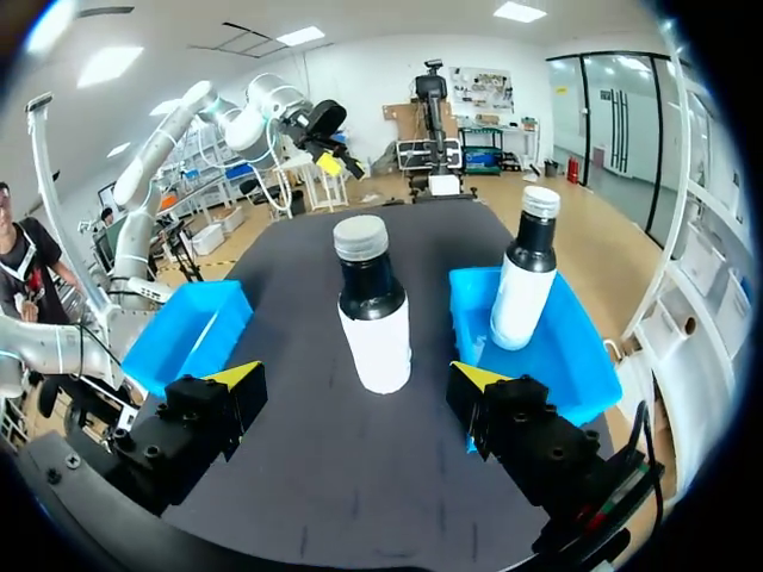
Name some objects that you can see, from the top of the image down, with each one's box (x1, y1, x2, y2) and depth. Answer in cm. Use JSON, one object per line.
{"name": "cardboard box", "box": [383, 102, 458, 141], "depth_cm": 325.2}
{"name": "cardboard box", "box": [476, 114, 500, 125], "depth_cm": 331.4}
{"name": "blue plastic bin", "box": [225, 163, 253, 180], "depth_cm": 372.4}
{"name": "black and white bottle", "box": [490, 186, 560, 350], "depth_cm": 21.7}
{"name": "white storage bin", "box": [221, 206, 244, 234], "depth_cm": 290.1}
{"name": "black and white bottle", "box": [334, 216, 411, 394], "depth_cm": 20.2}
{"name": "white storage bin", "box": [192, 224, 225, 256], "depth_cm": 253.4}
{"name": "blue plastic bin", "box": [449, 268, 622, 427], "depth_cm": 24.8}
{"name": "blue plastic bin", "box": [123, 281, 253, 398], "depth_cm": 39.0}

